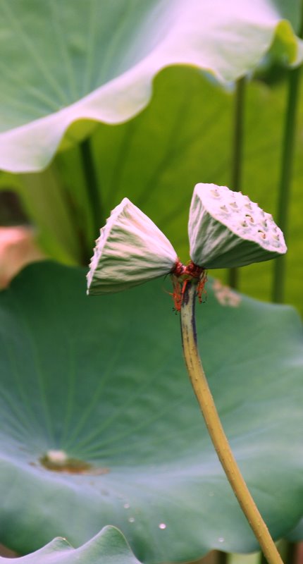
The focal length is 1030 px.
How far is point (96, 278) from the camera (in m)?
0.791
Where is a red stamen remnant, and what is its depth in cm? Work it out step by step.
Position in the image: (183, 281)
Endpoints: (175, 309), (194, 263)
Size in the image = √((194 − 175)² + (309 − 263)²) = 50 px
Real size ≈ 4.0 cm
Distance from the camera = focal length × real size / size in the image = 1030 × 4.0 / 50 = 82.4 cm
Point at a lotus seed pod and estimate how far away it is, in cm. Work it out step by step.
Position in the image: (230, 229)
Endpoints: (190, 210), (282, 254)
Size in the image = √((282 − 190)² + (254 − 210)²) = 102 px
Real size ≈ 7.8 cm
Distance from the camera = focal length × real size / size in the image = 1030 × 7.8 / 102 = 78.8 cm
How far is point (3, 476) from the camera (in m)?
1.144
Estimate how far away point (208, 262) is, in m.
0.800
